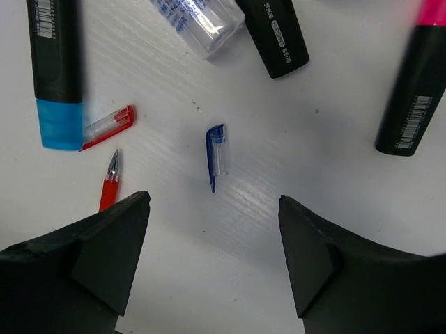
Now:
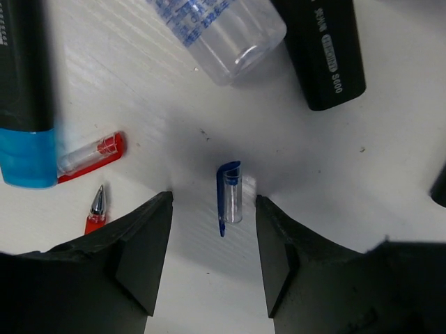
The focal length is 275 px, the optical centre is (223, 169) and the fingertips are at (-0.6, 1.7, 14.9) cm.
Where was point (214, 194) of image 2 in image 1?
[204, 154]
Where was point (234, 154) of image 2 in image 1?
[219, 120]
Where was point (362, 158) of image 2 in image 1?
[317, 118]
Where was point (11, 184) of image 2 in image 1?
[47, 147]
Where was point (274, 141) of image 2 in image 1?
[249, 107]
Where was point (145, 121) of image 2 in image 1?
[151, 96]
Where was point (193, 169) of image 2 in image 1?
[188, 134]
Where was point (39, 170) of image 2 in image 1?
[69, 135]
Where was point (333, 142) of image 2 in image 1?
[293, 106]
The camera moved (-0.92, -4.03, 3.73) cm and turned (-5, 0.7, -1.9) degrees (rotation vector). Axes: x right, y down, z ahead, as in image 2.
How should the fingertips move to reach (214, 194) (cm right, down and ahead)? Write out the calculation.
Same point in image 1: (204, 154)
Lens distortion: small
With the camera's turn undone = (204, 154) rotated by (5, -0.7, 1.9) degrees = (201, 129)
Parallax in y = 129 - 194 = -65 px
Pixels from centre = 129 - 169 = -40 px
Depth = (focal length * move down - pixels from centre * move ahead) / parallax = (275 * (-4.03) - (-40) * 3.73) / (-65) = (-1108.25 - (-149.2)) / (-65) = -959.05 / (-65) = 14.8 cm
Right of the camera = (x - centre x) * depth / focal length = (214 - 223) * 14.8 / 275 = -0.5 cm
Down from the camera = (y - centre y) * depth / focal length = (194 - 169) * 14.8 / 275 = 1.3 cm
From the fingertips = (right, down, depth) - fingertips = (-0.5, 1.3, 14.8) - (-0.6, 1.7, 14.9) = (0.1, -0.4, -0.1) cm
Between the fingers? yes
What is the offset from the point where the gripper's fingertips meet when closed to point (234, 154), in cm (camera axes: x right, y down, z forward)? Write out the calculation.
Same point in image 1: (219, 120)
Lens distortion: small
With the camera's turn undone = (219, 120) rotated by (5, -0.7, 1.9) degrees = (218, 95)
Parallax in y = 95 - 154 = -59 px
Pixels from centre = 95 - 169 = -74 px
Depth = (focal length * move down - pixels from centre * move ahead) / parallax = (275 * (-4.03) - (-74) * 3.73) / (-59) = (-1108.25 - (-276.02)) / (-59) = -832.23 / (-59) = 14.1 cm
Right of the camera = (x - centre x) * depth / focal length = (234 - 223) * 14.1 / 275 = 0.6 cm
Down from the camera = (y - centre y) * depth / focal length = (154 - 169) * 14.1 / 275 = -0.8 cm
From the fingertips = (right, down, depth) - fingertips = (0.6, -0.8, 14.1) - (-0.6, 1.7, 14.9) = (1.2, -2.5, -0.8) cm
Between the fingers? no
